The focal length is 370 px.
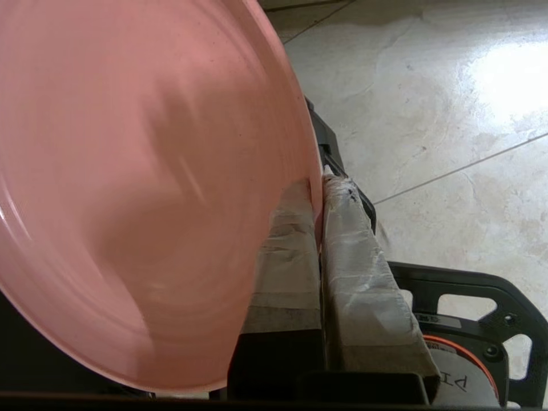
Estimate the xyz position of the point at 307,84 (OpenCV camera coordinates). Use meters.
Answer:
(0.062, -0.215, 0.649)

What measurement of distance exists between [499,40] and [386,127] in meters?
0.21

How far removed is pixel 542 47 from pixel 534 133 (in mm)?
127

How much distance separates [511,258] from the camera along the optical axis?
2.048 ft

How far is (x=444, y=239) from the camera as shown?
651 millimetres

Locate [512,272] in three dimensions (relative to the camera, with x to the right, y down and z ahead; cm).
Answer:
(42.6, 12.0, 63.1)

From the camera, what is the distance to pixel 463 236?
0.64 metres

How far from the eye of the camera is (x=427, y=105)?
0.60m

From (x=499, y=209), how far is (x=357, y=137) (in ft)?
0.90

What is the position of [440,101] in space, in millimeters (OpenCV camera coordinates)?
(276, -171, 591)

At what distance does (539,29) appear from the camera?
1.720 feet

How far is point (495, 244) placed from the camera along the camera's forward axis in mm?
626

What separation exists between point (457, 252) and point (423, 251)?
5.8cm

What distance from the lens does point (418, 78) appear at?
0.59m

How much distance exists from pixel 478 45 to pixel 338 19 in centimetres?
22.4

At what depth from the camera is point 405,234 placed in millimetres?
669

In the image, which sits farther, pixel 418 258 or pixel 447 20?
pixel 418 258

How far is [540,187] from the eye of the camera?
581 mm

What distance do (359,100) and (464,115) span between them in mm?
172
